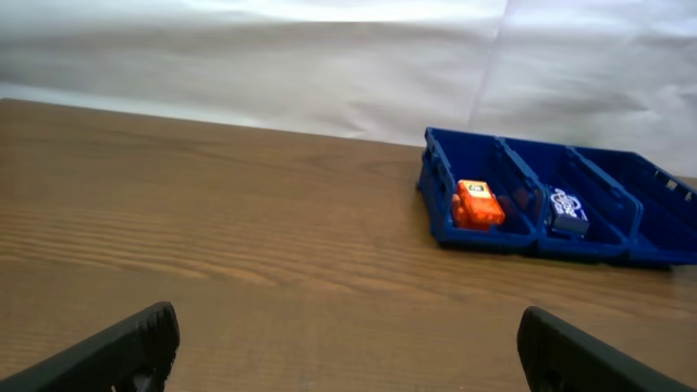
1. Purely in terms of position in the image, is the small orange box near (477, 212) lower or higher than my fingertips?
The small orange box near (477, 212) is higher in the image.
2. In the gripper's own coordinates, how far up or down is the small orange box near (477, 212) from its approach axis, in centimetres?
The gripper should go 11.3 centimetres down.
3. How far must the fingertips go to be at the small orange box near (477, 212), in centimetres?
Distance is 32.5 centimetres.
